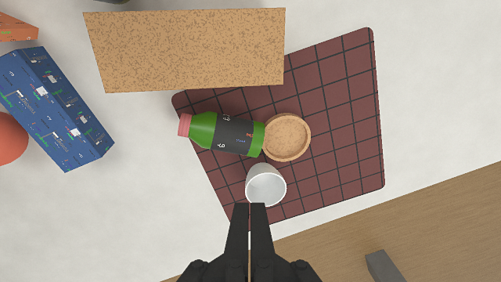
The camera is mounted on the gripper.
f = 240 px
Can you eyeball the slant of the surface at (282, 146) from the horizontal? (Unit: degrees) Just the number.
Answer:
0
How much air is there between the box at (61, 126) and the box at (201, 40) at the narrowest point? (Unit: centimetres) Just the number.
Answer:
7.5
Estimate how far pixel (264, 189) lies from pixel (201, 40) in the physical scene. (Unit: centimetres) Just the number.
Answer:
24.8
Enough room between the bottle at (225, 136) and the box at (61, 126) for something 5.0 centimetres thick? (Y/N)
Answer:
Y
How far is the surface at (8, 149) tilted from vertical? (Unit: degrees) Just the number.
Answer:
27
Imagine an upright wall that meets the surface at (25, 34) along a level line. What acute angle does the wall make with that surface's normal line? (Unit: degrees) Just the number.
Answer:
90
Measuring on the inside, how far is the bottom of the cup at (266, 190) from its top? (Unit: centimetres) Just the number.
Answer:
3.5
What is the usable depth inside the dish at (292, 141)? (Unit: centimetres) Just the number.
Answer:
0.9
